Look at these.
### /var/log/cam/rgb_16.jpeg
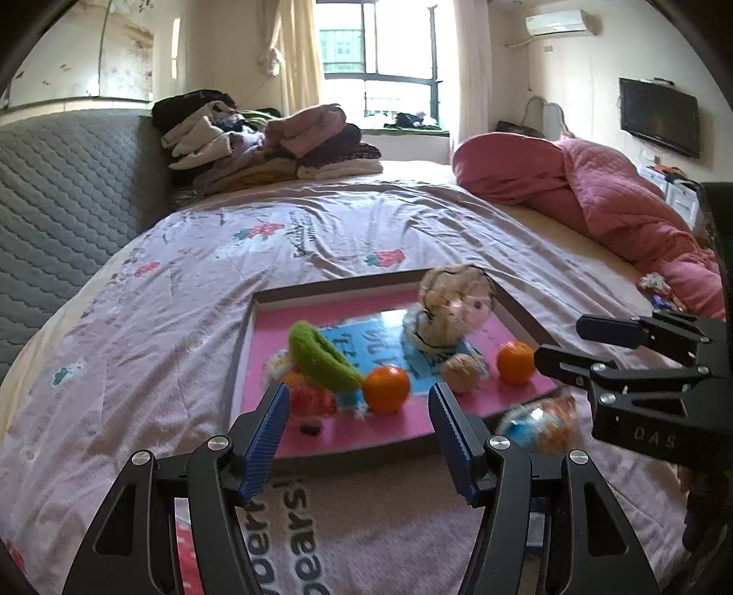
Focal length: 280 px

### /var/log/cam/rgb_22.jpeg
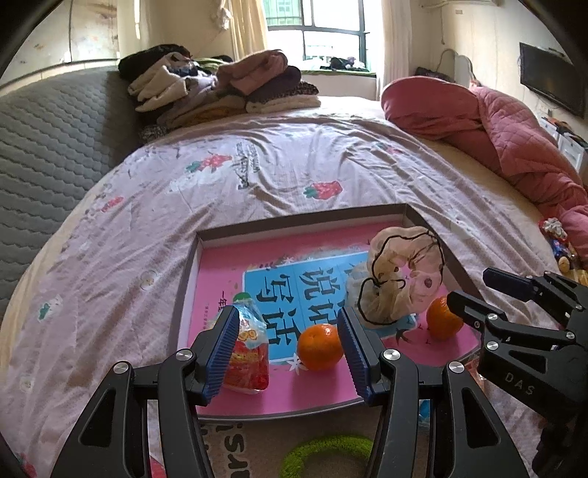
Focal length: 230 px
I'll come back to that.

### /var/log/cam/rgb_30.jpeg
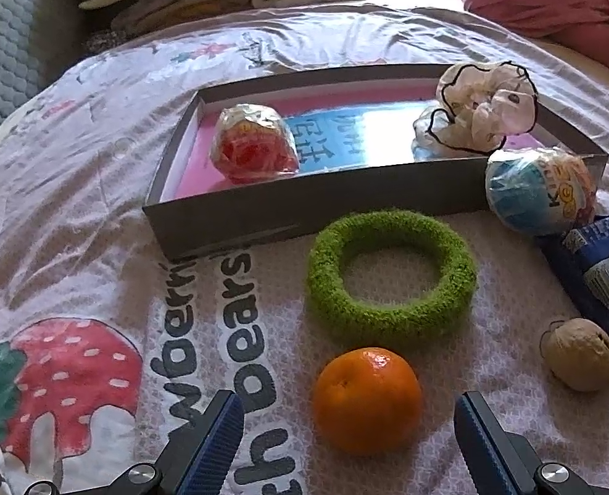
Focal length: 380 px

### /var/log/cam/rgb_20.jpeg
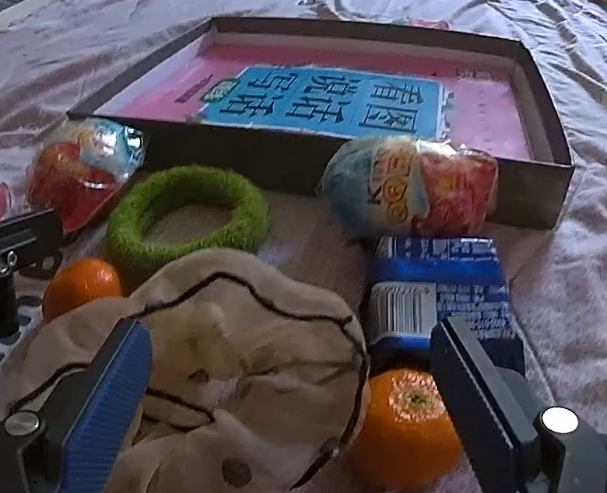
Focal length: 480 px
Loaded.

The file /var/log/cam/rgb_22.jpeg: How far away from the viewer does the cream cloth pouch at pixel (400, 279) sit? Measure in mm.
It's roughly 192 mm from the lens.

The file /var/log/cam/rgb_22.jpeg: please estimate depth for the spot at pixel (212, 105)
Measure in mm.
Depth: 933 mm.

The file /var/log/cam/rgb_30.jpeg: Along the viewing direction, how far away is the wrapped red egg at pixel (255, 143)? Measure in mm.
The camera is 217 mm from the wrapped red egg at pixel (255, 143).

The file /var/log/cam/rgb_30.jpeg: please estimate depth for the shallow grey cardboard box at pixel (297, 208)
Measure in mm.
About 203 mm from the camera.

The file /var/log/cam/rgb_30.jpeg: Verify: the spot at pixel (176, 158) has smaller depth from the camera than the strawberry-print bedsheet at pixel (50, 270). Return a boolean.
False

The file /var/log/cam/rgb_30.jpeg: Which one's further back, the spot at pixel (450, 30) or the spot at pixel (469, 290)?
the spot at pixel (450, 30)

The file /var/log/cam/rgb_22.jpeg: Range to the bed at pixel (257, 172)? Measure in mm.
About 436 mm from the camera.

